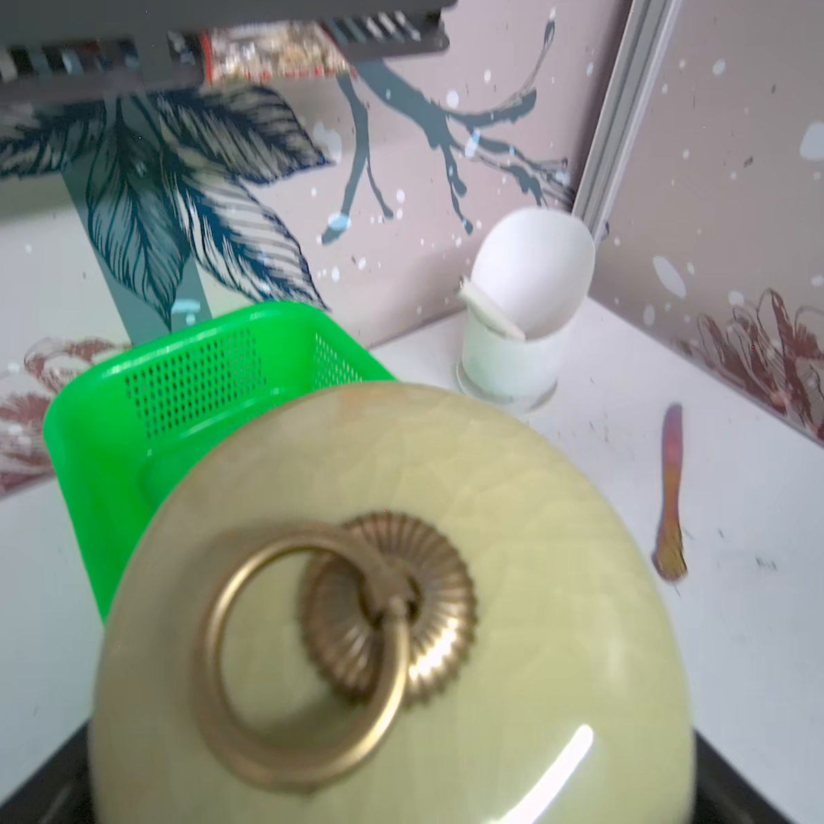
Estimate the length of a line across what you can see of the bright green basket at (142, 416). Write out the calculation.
Physical size ≈ 27.6 cm
Edges: (70, 515), (317, 310)
Size in pixels = √((317 - 70)² + (515 - 310)²) = 321 px
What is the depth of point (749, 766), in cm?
31.3
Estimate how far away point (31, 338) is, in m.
0.426
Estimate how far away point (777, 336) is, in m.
0.575
